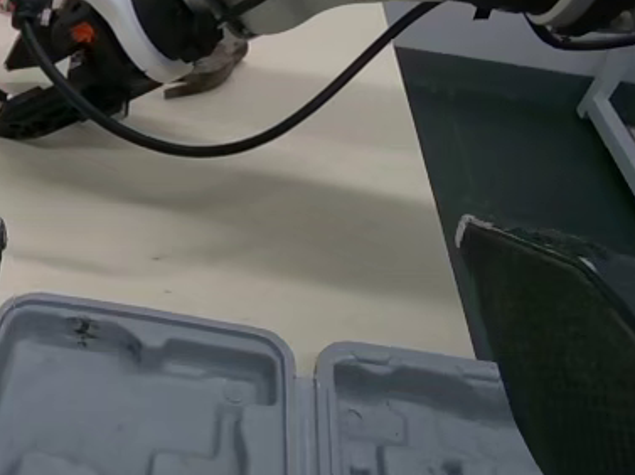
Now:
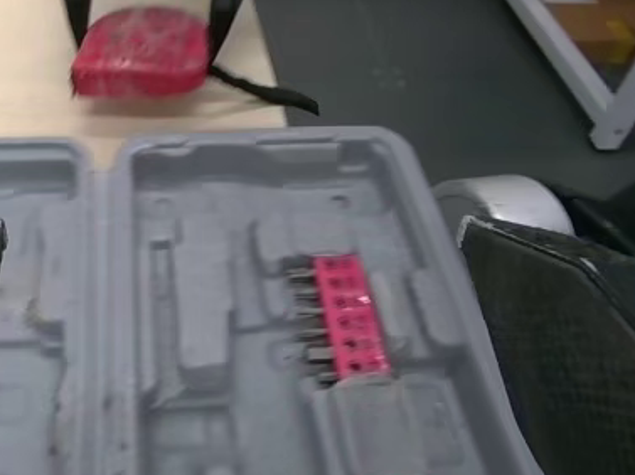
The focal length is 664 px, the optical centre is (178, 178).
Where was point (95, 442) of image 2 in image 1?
out of view
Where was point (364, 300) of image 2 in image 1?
out of view
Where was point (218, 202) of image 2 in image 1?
[415, 432]
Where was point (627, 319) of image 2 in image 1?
on the gripper
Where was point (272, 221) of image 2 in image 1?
[478, 472]
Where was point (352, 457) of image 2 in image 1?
out of view
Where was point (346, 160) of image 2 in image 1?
hidden
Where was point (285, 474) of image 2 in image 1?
out of view
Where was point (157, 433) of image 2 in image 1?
out of view
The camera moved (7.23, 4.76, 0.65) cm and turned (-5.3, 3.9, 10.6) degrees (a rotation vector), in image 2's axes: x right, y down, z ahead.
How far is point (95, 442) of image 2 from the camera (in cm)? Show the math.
In image 1: out of view, so can't triangulate
Depth by eye: about 19.1 cm
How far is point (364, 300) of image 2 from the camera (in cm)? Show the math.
In image 1: out of view, so can't triangulate
Depth by eye: about 22.2 cm
